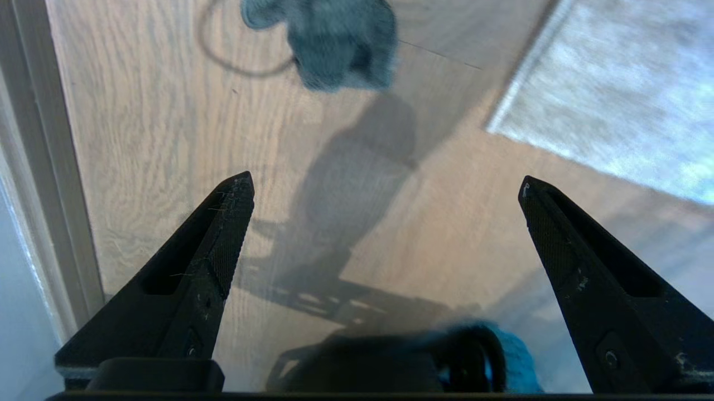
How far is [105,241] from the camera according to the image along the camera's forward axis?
1.557 ft

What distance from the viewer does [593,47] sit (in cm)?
30.6

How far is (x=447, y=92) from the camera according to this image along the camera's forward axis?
1.129 feet

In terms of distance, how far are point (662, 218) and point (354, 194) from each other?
37.6 centimetres

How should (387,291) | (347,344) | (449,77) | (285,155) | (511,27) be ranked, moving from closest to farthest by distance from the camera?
(511,27) → (449,77) → (285,155) → (387,291) → (347,344)

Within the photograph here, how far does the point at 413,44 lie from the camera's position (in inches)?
12.46

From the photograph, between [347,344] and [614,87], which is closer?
[614,87]

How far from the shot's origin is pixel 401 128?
369 mm

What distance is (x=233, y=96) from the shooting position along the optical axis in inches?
13.72

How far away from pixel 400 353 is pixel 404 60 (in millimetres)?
501

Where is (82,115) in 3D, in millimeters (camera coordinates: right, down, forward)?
(-273, -92, 358)

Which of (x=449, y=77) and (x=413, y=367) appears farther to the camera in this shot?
(x=413, y=367)

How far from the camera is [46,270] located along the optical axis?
0.407m

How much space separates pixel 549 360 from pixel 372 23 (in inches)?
25.51

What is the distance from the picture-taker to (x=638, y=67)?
31.5 centimetres

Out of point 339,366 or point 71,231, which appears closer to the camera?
point 71,231

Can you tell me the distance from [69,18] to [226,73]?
13.0cm

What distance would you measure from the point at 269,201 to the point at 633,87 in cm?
38.3

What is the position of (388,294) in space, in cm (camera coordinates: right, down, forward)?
(4.5, 12.9, 54.0)

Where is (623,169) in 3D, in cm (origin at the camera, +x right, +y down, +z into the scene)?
(28.0, -4.0, 38.1)

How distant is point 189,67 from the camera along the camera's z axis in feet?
1.083

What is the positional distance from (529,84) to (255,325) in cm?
51.4

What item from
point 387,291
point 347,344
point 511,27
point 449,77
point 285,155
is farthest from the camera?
point 347,344
